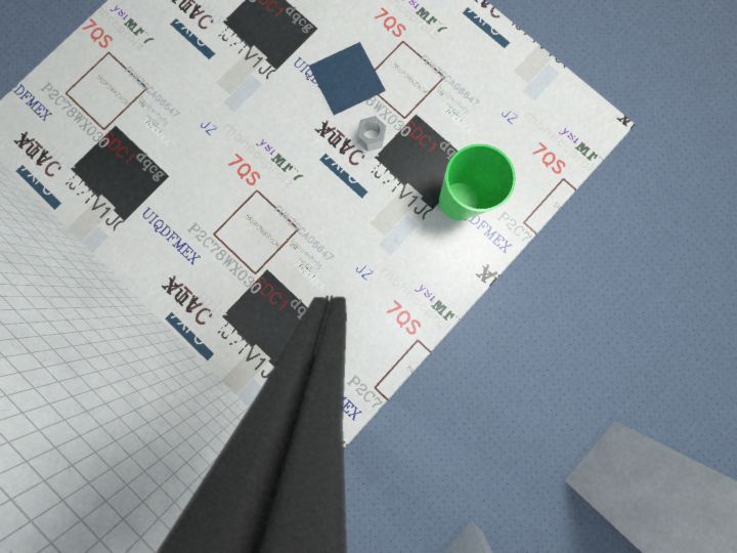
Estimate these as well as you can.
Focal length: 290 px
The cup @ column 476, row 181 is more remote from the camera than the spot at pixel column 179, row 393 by 8 centimeters.
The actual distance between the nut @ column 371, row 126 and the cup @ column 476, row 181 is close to 17 centimeters.
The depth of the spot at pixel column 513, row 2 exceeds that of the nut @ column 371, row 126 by 75 centimeters.
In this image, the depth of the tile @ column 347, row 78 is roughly 44 centimeters.
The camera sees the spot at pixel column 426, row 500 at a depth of 103 centimeters.
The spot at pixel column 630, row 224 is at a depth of 110 centimeters.
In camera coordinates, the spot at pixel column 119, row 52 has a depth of 45 centimeters.
